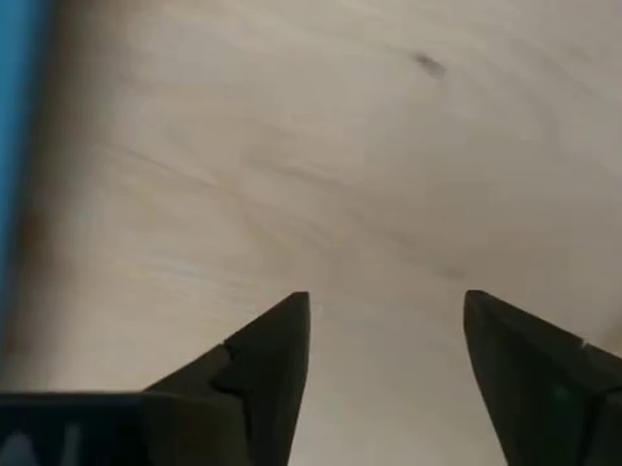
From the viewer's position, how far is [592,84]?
113mm

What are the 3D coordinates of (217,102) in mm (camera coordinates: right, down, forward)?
(-31, -44, 143)

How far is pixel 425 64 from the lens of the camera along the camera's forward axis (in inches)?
4.87

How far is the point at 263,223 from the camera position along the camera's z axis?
146 millimetres

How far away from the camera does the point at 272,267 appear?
14.8 cm

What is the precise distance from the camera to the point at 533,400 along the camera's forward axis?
0.232 ft

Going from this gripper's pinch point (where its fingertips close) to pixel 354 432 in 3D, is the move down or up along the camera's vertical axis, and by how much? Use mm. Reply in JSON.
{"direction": "down", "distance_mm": 54}

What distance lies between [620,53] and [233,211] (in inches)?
5.00

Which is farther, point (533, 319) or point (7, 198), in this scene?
point (7, 198)

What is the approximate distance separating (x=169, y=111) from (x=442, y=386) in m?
0.133

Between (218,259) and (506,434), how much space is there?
0.106 meters

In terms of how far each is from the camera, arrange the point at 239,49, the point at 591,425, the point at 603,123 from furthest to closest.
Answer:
the point at 239,49 > the point at 603,123 > the point at 591,425

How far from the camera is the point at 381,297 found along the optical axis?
14.0cm

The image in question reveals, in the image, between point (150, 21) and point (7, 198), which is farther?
point (7, 198)

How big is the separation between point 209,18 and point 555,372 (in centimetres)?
13.9

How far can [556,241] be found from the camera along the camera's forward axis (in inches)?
4.81

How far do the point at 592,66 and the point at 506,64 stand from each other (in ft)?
0.078

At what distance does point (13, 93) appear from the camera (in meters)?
0.154

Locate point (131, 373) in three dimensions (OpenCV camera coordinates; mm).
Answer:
(-71, 56, 172)

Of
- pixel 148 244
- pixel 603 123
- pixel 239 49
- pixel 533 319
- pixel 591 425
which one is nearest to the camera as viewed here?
pixel 591 425

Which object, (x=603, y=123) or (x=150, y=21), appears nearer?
(x=603, y=123)

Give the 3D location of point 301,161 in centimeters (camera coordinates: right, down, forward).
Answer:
(-0.3, -2.4, 13.9)

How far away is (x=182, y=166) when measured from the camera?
15.0 centimetres

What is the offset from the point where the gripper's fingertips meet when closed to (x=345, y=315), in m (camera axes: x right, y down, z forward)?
(-0.007, 0.009, 0.036)

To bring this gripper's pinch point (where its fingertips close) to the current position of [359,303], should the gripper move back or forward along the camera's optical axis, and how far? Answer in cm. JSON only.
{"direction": "forward", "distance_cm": 3.4}

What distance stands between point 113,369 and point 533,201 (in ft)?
0.552

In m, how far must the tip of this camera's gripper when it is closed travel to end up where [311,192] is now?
0.049
